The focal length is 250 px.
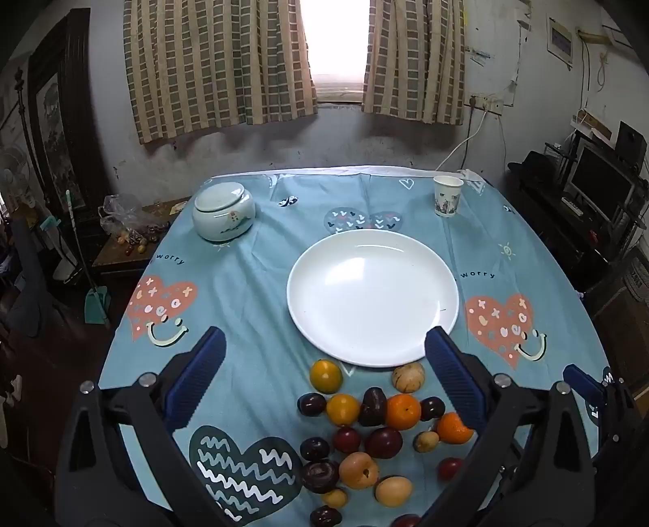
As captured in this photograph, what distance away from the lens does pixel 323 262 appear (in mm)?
418

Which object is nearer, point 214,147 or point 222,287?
point 222,287

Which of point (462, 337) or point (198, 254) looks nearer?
point (462, 337)

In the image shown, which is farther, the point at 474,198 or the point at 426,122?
the point at 426,122

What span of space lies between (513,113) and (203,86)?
1546 millimetres

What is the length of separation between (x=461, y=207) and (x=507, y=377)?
0.587m

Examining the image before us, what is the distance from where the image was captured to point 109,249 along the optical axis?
2.968ft

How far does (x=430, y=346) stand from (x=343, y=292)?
0.279 meters

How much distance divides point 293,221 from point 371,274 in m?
0.207

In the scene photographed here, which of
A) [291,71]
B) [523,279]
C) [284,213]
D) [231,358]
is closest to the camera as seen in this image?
[231,358]

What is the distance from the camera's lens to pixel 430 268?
393mm

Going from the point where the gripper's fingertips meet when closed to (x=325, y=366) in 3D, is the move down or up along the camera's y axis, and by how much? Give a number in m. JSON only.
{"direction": "down", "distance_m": 0.092}

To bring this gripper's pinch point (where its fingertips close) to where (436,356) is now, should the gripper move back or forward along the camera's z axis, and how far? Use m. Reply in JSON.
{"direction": "back", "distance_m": 0.034}

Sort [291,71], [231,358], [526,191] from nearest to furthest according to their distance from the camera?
1. [231,358]
2. [291,71]
3. [526,191]

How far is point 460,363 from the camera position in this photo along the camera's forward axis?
3.07 inches

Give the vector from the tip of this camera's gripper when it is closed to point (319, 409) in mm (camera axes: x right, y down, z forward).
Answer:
(-5, 134, 110)

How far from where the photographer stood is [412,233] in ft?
1.598

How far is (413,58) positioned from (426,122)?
0.274 meters

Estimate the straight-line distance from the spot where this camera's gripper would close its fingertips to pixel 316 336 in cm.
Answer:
19.2

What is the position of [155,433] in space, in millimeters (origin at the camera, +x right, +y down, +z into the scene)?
(-44, 46, 41)

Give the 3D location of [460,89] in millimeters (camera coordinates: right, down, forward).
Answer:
(574, -707, 758)

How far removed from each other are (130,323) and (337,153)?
1072mm

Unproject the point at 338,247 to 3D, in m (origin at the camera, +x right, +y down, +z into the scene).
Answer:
(0.024, -0.017, 0.435)

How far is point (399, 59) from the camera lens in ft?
2.294

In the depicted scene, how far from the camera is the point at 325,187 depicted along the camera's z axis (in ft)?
2.027

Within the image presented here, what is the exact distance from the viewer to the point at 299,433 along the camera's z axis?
0.767 feet

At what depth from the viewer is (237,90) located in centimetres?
80.3
